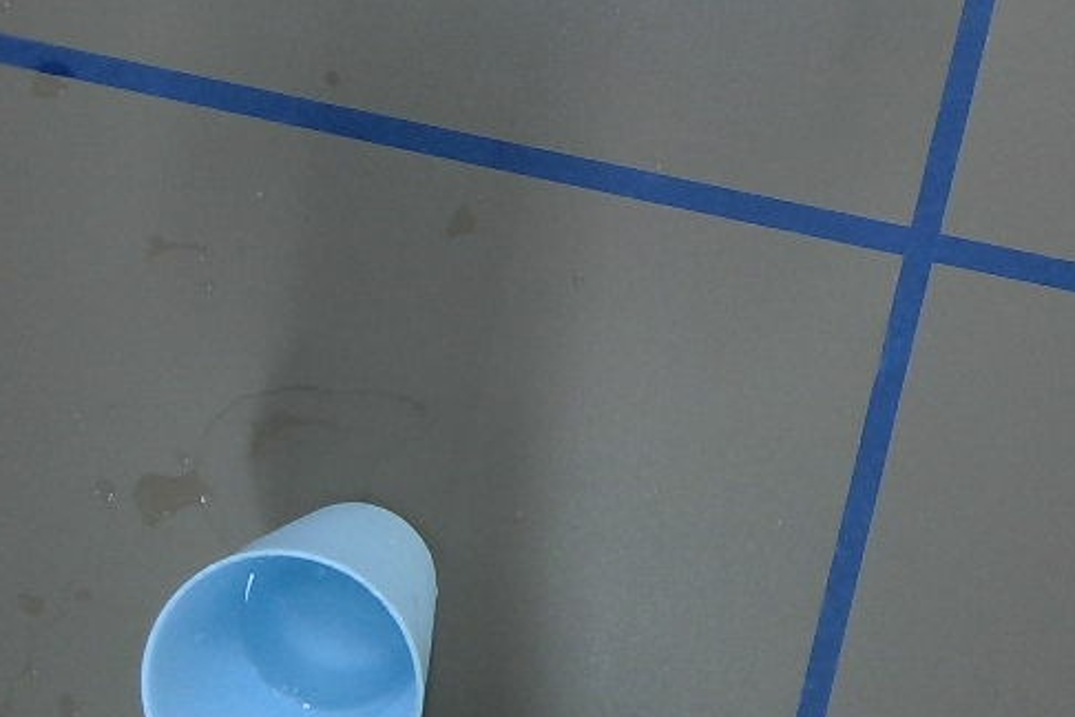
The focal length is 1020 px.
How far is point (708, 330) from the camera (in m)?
0.35
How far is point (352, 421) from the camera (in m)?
0.35
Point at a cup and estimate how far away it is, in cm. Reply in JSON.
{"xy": [286, 656], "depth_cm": 34.1}
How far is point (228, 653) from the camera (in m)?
0.32
